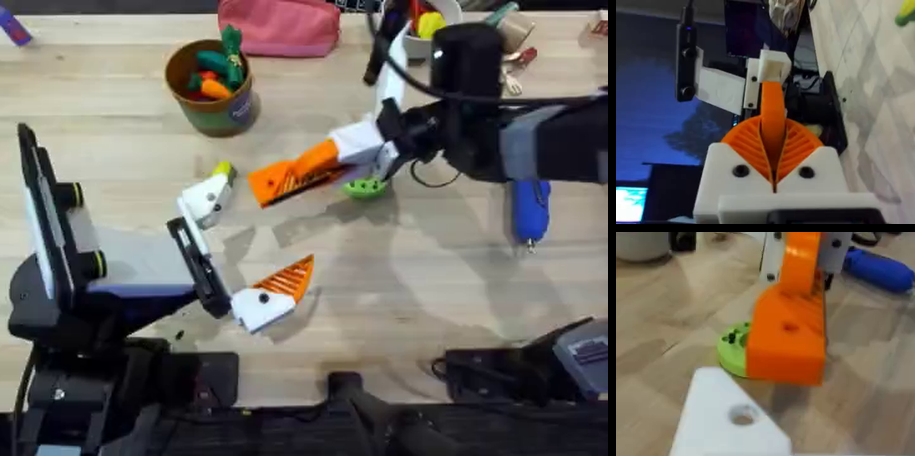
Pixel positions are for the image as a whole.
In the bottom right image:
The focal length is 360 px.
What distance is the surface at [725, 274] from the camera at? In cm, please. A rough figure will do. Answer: approx. 59 cm
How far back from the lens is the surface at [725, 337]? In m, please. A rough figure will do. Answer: approx. 0.43 m
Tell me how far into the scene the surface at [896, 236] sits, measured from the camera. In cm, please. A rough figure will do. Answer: approx. 74 cm
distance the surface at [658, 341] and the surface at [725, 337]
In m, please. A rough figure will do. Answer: approx. 0.09 m
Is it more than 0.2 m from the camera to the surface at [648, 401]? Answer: yes
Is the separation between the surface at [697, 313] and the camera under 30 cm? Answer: no
